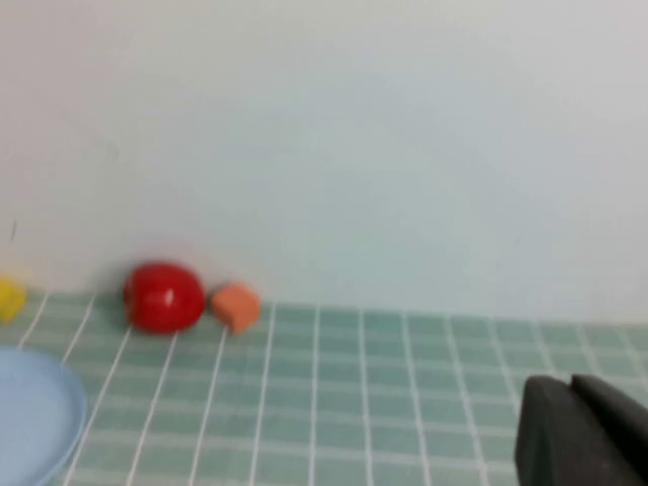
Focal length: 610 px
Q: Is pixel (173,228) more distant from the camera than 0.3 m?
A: Yes
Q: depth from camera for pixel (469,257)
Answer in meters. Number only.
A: 0.652
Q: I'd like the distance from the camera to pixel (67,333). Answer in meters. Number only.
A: 0.633
